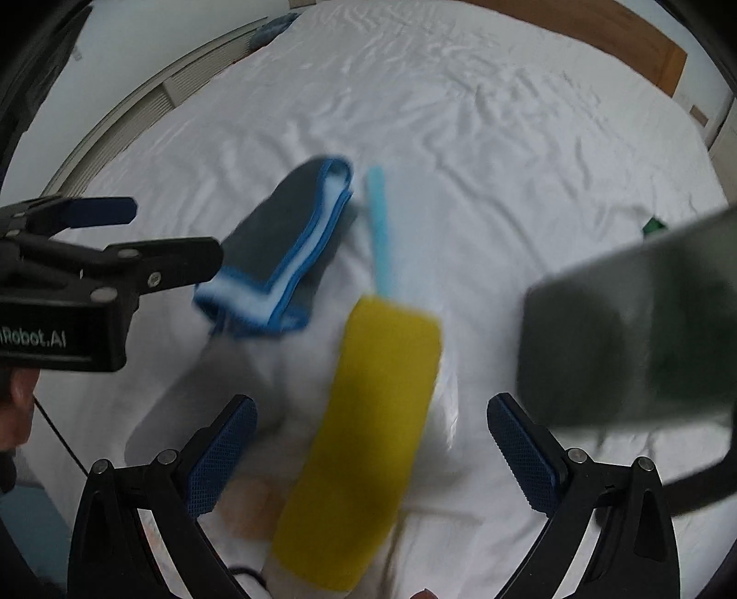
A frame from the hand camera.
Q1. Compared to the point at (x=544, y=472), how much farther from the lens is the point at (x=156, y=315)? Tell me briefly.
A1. Roughly 179 millimeters.

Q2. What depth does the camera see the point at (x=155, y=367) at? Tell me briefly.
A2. Approximately 219 millimeters.

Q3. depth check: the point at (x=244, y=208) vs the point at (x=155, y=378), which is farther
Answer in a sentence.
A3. The point at (x=244, y=208) is the farther one.

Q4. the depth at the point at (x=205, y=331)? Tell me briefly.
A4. Close to 232 millimeters.

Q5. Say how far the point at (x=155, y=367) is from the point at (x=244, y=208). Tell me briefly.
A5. Best guess: 191 millimeters.

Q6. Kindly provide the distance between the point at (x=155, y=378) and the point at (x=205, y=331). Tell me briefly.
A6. Roughly 76 millimeters.

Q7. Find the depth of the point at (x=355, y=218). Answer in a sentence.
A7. Its depth is about 265 millimeters.

